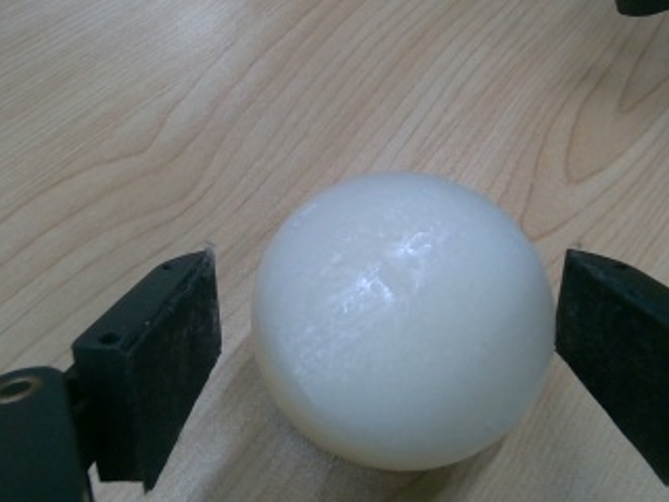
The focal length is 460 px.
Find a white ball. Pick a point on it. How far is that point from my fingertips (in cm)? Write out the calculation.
Where the fingertips would meet: pixel (379, 281), depth ~ 11.4 cm
White ball: pixel (404, 308), depth ~ 9.0 cm
Ahead = object depth - fingertip depth = 9.0 - 11.4 = -2.4 cm
Right of the fingertips ~ 0.3 cm
Down from the fingertips ~ 0.4 cm
Total distance = sqrt(ahead**2 + right**2 + down**2) = sqrt((-2.4)**2 + 0.3**2 + 0.4**2) = 2.5 cm
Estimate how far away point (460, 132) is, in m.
0.155
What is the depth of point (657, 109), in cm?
16.0
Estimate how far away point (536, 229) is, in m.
0.139
